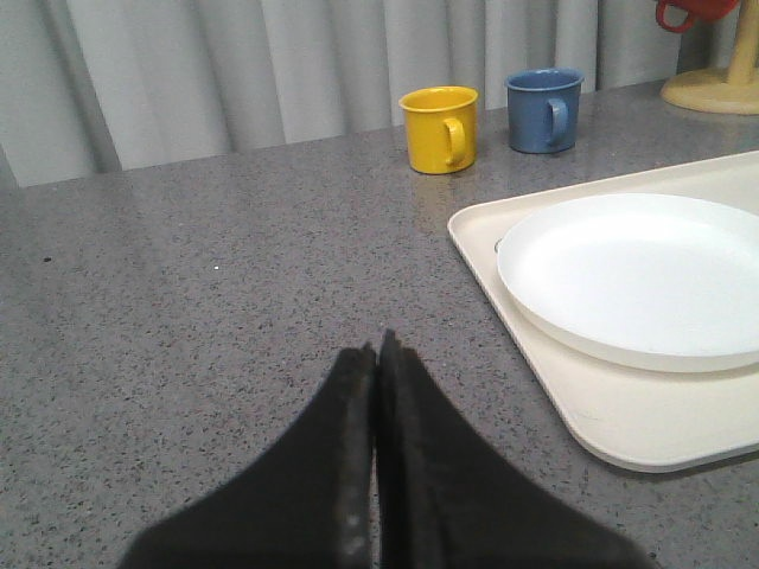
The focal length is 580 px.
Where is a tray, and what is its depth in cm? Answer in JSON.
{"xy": [646, 421], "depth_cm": 28.3}
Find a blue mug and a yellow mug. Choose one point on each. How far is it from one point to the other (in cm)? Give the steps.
Blue mug: pixel (543, 95), depth ≈ 56.1 cm
Yellow mug: pixel (441, 113), depth ≈ 54.6 cm
Gap in the image plane ≈ 10.2 cm
Depth gap = 56.1 - 54.6 = 1.5 cm
Distance = sqrt(gap in the image plane^2 + depth gap^2) = sqrt(10.2^2 + 1.5^2) = 10.3 cm
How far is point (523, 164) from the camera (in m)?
0.580
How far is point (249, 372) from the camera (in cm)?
35.1
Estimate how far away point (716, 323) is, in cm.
33.7
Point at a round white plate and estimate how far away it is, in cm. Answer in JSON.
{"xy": [636, 279], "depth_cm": 38.4}
